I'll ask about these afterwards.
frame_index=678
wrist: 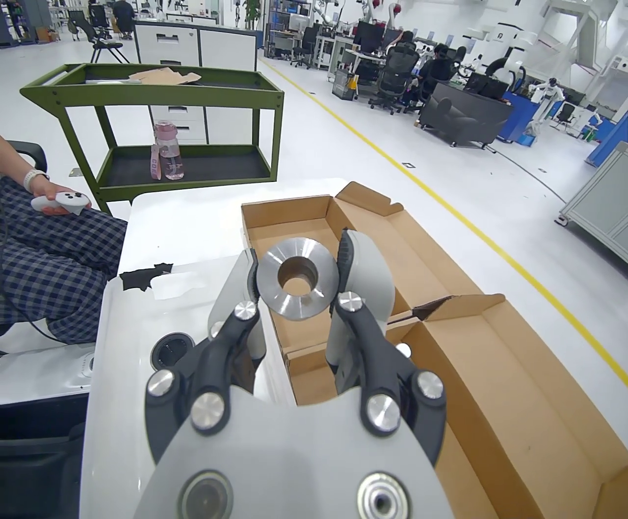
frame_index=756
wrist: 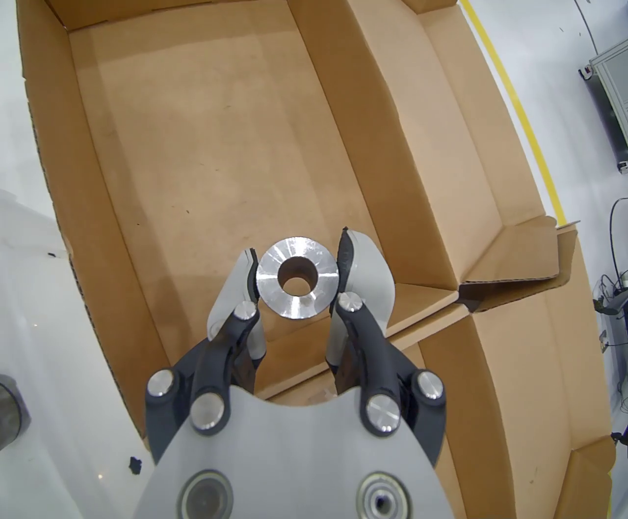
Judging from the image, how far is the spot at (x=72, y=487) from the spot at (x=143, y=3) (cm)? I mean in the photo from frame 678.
766 cm
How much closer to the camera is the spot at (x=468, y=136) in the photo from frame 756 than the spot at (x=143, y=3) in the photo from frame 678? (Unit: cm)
418 cm
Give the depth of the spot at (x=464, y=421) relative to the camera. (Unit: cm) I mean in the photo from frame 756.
20 cm
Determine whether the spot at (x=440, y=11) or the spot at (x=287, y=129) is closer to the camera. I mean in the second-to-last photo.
The spot at (x=287, y=129)
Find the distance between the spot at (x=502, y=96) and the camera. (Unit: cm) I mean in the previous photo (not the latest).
322 cm
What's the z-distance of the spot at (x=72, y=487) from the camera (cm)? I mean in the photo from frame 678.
42 cm
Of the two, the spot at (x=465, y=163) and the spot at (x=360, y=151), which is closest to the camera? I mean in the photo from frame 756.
The spot at (x=360, y=151)
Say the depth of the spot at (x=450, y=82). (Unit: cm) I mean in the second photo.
29 cm
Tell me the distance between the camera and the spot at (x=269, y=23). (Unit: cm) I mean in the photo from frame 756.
21 cm
